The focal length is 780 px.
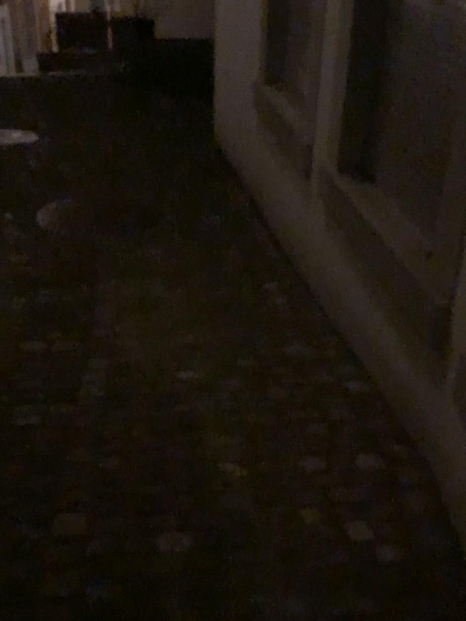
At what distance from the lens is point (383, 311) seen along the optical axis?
2.59m

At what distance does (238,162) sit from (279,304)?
1778mm

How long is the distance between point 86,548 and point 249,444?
62 centimetres

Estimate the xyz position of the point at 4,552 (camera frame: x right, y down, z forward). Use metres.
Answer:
(-0.56, 0.59, 1.88)

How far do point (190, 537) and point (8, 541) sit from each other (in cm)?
45

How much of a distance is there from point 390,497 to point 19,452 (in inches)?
41.8

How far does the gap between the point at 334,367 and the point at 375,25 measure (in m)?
1.19

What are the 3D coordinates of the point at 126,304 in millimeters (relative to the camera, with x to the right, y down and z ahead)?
(-445, -27, 3263)

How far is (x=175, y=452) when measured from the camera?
2288 mm

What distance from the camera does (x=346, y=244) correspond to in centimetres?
291

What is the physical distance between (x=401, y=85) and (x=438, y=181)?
18.5 inches

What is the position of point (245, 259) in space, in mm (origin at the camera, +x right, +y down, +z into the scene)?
(61, -244, 3746)

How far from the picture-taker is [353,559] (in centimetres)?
188

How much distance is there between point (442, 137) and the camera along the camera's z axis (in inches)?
87.3

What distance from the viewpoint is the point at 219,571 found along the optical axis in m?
1.84

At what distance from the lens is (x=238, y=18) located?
434cm

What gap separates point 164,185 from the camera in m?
4.94

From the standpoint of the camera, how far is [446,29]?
219cm
